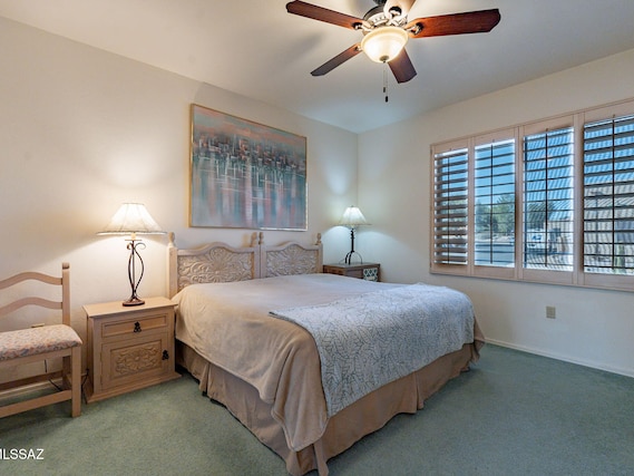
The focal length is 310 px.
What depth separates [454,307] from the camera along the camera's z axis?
254 cm

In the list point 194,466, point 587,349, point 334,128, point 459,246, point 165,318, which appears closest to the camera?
point 194,466

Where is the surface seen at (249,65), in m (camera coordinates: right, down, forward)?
(-0.64, -1.61, 2.88)

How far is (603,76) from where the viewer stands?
2.91m

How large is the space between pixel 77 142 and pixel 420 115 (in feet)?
12.4

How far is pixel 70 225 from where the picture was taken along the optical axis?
2.44 m

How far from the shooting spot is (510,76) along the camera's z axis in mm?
3172

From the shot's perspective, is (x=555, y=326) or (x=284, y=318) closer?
(x=284, y=318)

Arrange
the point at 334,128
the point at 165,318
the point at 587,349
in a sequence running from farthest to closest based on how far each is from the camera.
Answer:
the point at 334,128 → the point at 587,349 → the point at 165,318

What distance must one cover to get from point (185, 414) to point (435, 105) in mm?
4039

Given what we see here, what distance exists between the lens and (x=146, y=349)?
7.91 feet

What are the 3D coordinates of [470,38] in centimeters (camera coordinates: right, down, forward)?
(121, -158, 252)

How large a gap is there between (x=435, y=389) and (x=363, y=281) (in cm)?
125

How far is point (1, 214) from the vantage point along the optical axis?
2167mm

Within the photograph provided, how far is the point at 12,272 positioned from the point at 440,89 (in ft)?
13.8

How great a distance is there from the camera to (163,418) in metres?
1.99

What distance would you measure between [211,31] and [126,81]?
965 millimetres

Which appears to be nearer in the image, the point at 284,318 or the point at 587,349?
the point at 284,318

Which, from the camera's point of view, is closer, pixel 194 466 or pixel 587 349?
pixel 194 466

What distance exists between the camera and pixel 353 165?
4.82 meters

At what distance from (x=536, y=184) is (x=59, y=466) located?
4.27 meters

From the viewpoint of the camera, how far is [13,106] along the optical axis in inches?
86.9

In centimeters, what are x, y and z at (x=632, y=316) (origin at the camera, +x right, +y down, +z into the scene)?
(269, 67, 280)
